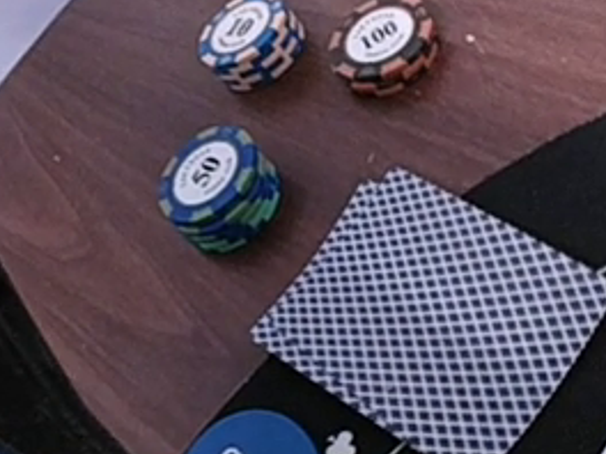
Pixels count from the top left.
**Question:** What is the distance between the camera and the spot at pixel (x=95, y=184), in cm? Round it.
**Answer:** Estimated at 33cm.

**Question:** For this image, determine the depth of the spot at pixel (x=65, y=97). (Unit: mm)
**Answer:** Somewhere near 381mm.

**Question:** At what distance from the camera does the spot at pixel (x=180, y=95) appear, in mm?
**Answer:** That's 330mm.

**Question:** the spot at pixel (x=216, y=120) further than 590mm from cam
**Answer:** nope

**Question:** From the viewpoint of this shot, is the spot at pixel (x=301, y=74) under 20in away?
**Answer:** yep

